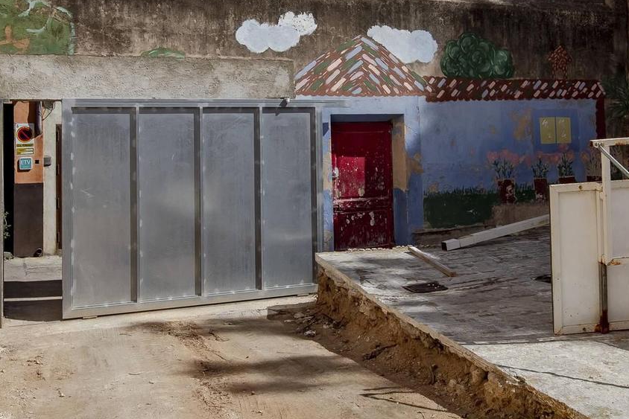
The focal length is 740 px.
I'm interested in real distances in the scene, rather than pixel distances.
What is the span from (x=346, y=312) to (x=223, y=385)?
2232 millimetres

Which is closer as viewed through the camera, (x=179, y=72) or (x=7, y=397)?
(x=7, y=397)

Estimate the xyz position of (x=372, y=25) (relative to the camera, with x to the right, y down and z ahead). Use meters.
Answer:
(0.79, -2.55, 9.94)

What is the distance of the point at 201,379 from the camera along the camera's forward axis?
6.04 meters

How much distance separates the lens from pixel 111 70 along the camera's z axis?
27.5ft

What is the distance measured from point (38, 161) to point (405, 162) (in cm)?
731

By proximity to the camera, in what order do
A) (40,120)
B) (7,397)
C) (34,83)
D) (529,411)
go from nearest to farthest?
(529,411), (7,397), (34,83), (40,120)

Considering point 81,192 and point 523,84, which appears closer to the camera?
point 81,192

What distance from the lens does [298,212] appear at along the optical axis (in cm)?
946

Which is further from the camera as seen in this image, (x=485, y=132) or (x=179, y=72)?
(x=485, y=132)

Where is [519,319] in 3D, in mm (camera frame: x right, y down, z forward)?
(1668, 867, 6266)

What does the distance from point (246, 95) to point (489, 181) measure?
393 cm

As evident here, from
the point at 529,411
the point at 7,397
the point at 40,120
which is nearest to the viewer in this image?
the point at 529,411

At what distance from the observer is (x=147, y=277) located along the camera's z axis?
28.4 feet

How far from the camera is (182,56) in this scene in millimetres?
8811

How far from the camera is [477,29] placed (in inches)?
419

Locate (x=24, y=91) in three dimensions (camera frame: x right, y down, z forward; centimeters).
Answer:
(-322, -132, 801)

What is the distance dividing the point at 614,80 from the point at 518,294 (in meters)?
6.23

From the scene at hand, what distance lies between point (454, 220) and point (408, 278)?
112 inches

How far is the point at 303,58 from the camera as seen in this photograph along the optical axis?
9.54 metres

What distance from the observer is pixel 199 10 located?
29.2 ft

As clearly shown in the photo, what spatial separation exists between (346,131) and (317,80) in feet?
2.81

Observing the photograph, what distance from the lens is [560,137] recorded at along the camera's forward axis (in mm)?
11369
